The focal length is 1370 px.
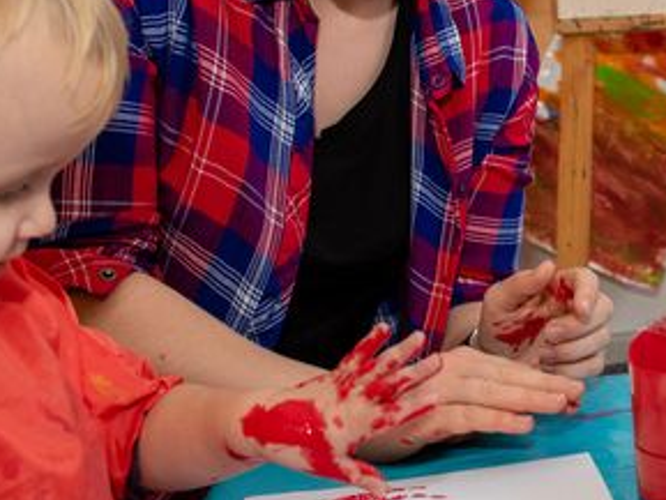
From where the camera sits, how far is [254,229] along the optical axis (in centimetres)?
138

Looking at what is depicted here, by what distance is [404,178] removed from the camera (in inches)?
58.5

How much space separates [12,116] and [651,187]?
2280mm

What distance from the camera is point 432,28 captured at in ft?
4.71

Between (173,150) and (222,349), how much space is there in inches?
8.6

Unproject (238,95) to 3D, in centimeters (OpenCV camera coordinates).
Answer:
(-9, -15, 135)

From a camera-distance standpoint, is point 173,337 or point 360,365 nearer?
point 360,365

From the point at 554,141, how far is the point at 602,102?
137mm

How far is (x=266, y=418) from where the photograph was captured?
96cm

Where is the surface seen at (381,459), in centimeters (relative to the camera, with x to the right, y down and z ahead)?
(4, 18, 117)

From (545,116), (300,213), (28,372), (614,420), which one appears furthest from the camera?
(545,116)

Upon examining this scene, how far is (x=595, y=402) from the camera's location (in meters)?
1.24

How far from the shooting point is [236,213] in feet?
4.50

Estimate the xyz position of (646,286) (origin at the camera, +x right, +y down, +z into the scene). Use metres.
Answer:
(0.68, 0.08, 2.92)

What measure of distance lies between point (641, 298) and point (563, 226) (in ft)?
3.14

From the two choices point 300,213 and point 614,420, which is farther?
point 300,213

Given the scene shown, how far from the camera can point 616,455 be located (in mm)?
1114

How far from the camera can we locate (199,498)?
4.28 ft

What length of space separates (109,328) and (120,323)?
0.01m

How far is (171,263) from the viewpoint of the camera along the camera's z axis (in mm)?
1399

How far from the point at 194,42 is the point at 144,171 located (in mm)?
134

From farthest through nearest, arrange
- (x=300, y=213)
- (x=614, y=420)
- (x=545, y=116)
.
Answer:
1. (x=545, y=116)
2. (x=300, y=213)
3. (x=614, y=420)

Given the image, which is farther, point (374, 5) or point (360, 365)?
point (374, 5)
